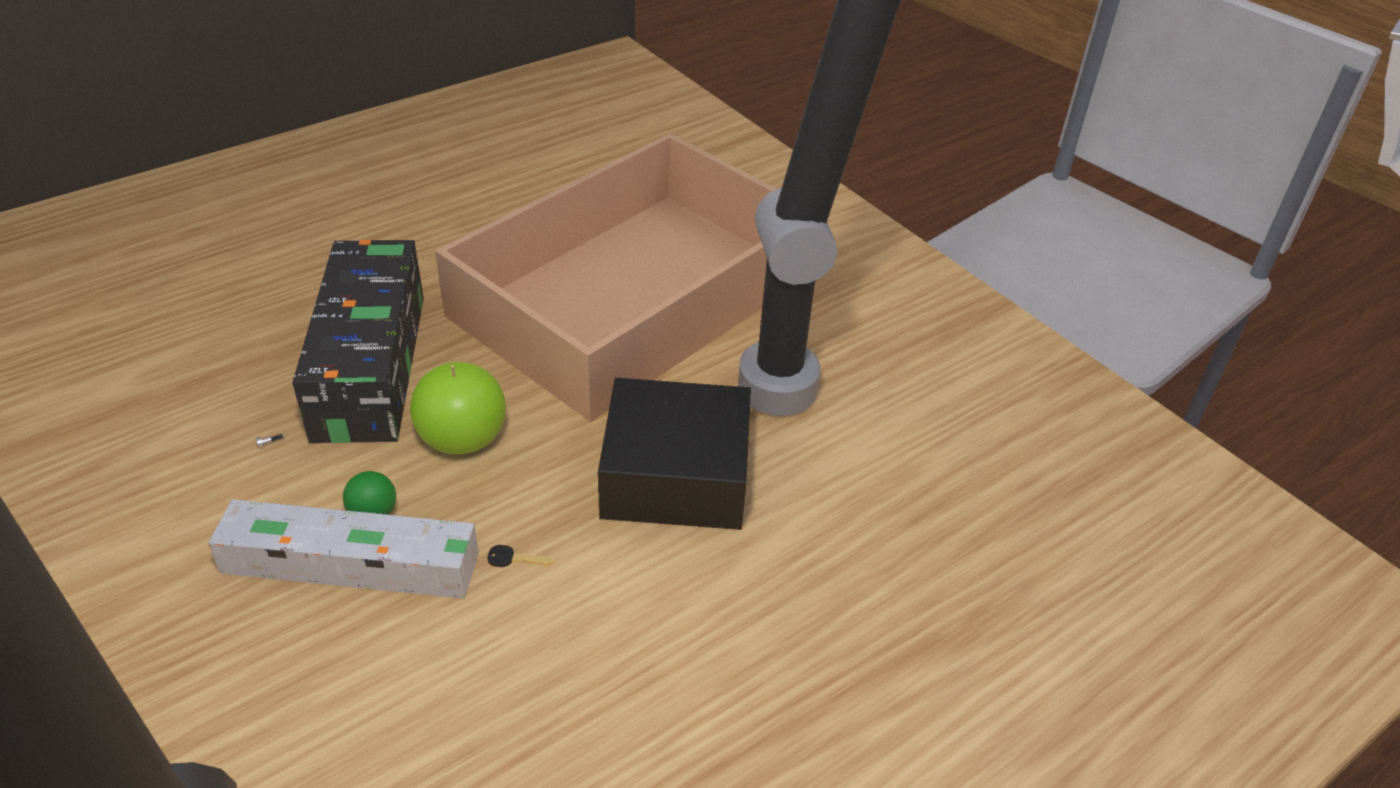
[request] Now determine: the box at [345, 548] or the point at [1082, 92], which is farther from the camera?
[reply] The point at [1082, 92]
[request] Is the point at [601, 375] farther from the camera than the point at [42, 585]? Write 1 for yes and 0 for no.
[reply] 1
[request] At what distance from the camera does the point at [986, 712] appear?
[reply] 30.7 inches
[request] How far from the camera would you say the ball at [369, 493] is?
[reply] 33.6 inches
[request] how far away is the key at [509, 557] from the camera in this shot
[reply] 33.7 inches
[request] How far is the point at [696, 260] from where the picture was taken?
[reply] 45.0 inches
